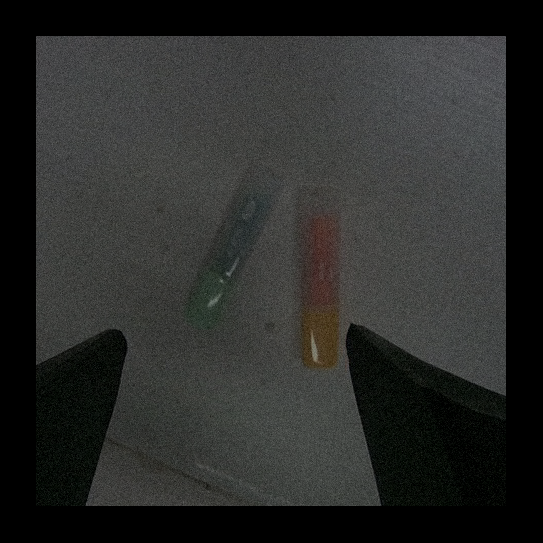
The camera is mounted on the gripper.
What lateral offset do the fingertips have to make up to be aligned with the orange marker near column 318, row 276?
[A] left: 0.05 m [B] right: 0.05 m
B
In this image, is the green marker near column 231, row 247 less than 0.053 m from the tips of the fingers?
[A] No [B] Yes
A
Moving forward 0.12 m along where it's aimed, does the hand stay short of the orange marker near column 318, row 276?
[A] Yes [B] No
B
